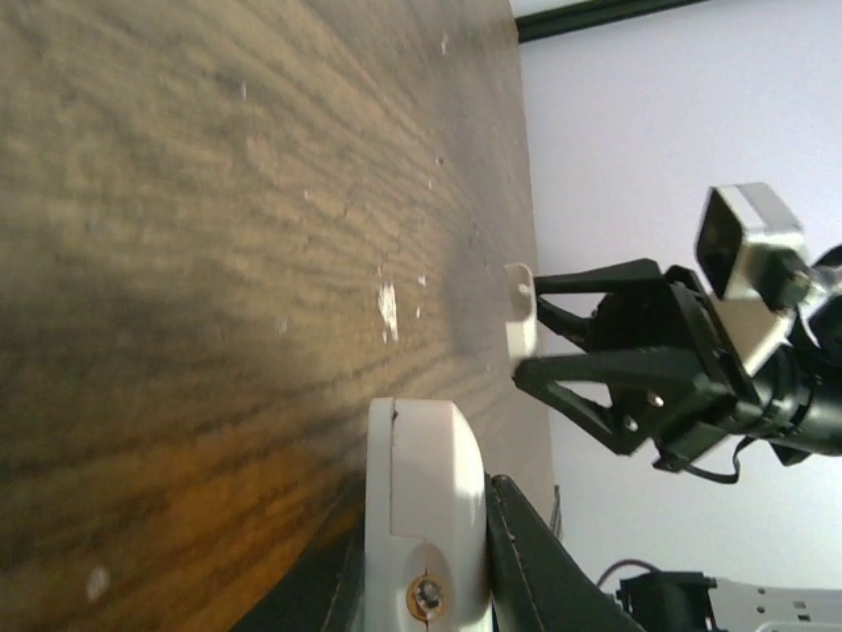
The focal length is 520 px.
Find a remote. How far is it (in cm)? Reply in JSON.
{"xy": [429, 487], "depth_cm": 7.5}
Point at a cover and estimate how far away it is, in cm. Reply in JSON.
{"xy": [521, 304], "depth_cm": 24.0}
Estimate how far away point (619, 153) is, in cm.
77.1
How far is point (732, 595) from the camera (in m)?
0.447
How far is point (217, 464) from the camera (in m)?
0.092
